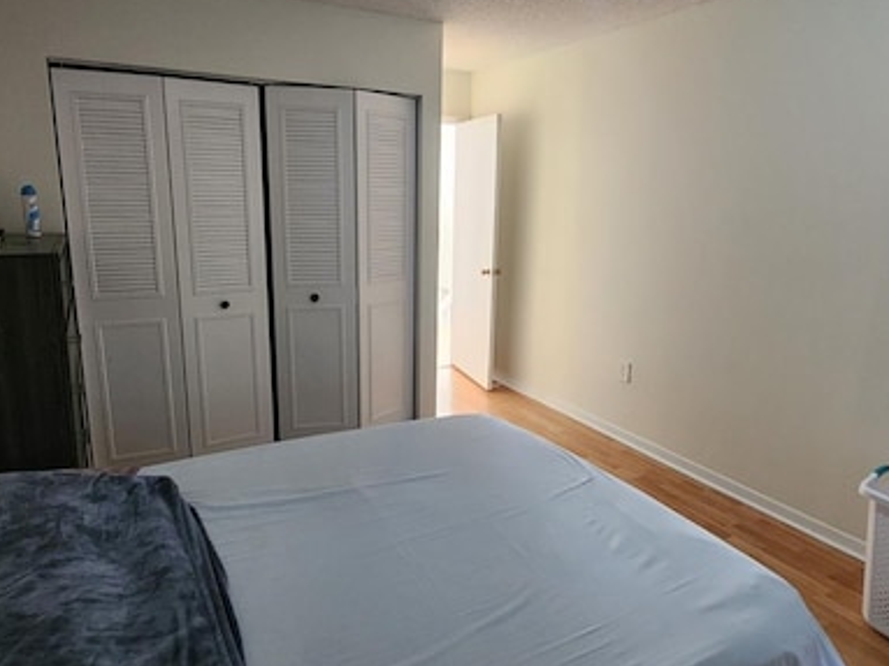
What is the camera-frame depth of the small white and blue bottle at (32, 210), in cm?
241.0
